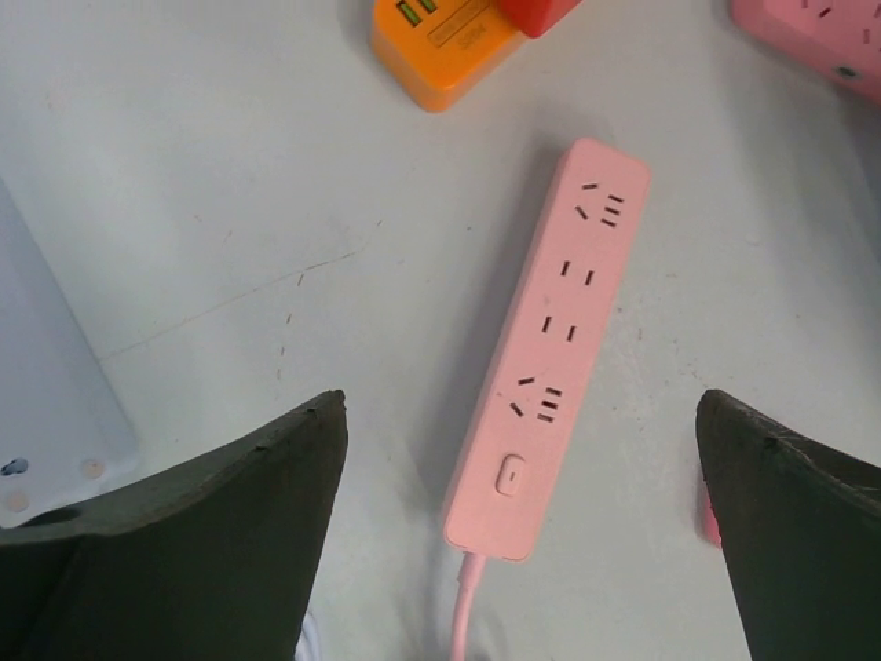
| fingertips → the pink power strip @ 585,234 | 15 cm |
| lateral correction for the orange power strip @ 443,40 | left |
| the orange power strip @ 443,40 ahead of fingertips along the tool axis | 19 cm |
